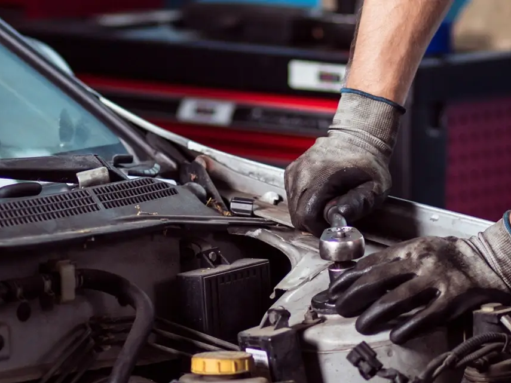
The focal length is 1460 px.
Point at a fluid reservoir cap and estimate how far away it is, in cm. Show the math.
Location: (221, 363)
Edge pixels: (191, 364), (253, 360)
Apparent size = √((253 − 191)² + (364 − 360)²) = 62 px
Actual size ≈ 5.8 cm
Depth = focal length × actual size ÷ apparent size = 1460 × 5.8 ÷ 62 = 136.6 cm
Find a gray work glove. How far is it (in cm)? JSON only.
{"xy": [436, 279], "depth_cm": 143.5}
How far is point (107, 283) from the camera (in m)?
1.463
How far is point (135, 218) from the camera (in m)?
1.520
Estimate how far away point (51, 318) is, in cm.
145.6
